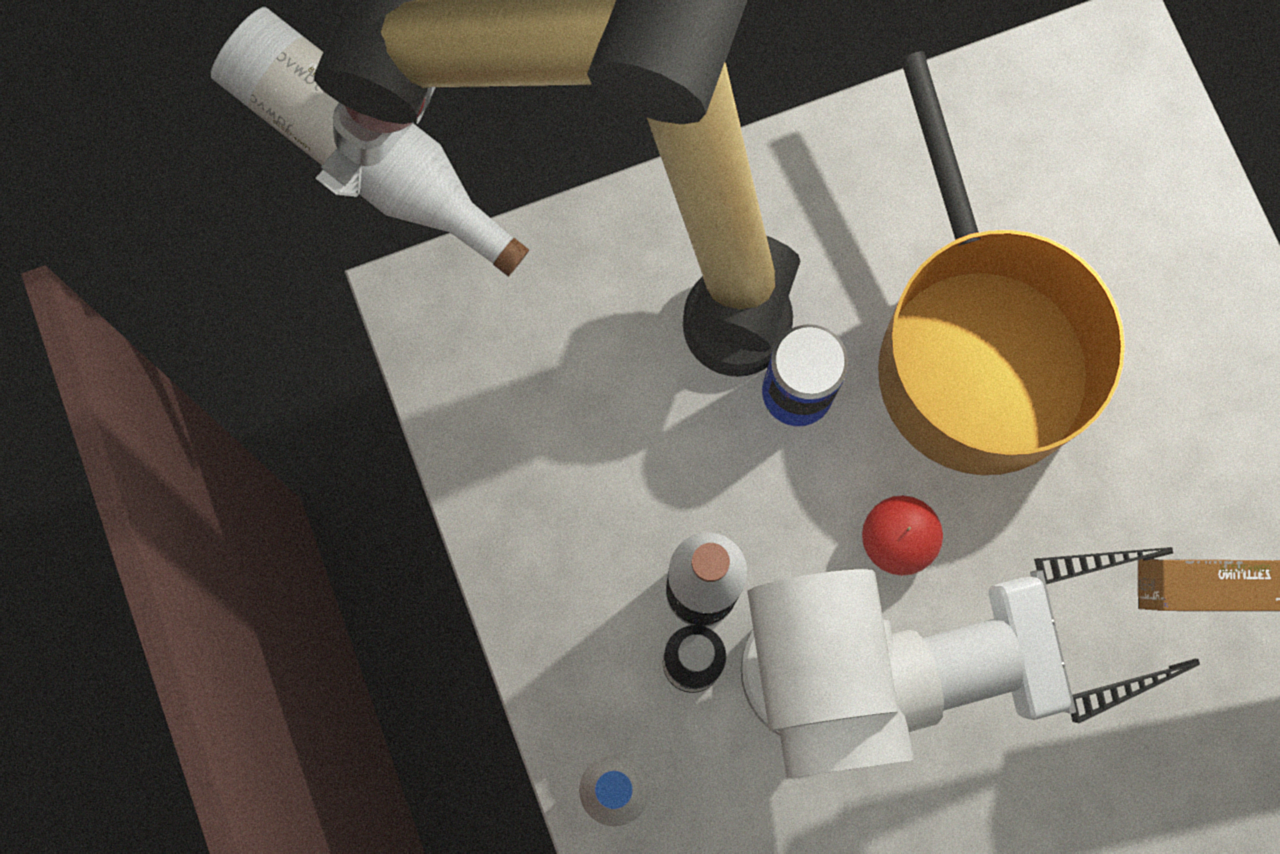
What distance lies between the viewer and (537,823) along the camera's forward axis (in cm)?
242.9

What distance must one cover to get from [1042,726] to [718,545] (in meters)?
0.38

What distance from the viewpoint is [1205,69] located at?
2.66m

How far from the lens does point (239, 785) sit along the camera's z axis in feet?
4.66

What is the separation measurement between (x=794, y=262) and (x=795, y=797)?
1.536 feet

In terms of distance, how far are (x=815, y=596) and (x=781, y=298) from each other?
31.8 cm

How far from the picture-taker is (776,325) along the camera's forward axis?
1528 mm

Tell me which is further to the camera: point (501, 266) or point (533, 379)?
point (533, 379)

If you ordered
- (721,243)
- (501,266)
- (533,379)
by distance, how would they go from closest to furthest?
1. (721,243)
2. (501,266)
3. (533,379)

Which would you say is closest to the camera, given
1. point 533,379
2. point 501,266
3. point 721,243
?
point 721,243

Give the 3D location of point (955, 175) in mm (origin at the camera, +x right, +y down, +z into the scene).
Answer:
(275, -219, 1555)

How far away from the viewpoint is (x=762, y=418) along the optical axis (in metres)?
1.64

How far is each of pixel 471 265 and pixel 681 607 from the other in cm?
39.3

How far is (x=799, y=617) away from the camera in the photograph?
4.288ft

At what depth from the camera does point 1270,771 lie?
1572 mm

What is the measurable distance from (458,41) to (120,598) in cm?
154.5

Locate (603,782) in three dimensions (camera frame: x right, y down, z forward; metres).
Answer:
(-0.029, 0.284, 1.426)

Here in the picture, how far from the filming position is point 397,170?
148.9cm

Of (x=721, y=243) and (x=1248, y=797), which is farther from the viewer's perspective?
(x=1248, y=797)

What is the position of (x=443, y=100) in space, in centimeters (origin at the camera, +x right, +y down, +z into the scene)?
(-29.2, -48.5, 264.5)

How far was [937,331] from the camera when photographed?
5.414 ft

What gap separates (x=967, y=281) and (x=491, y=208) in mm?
1100
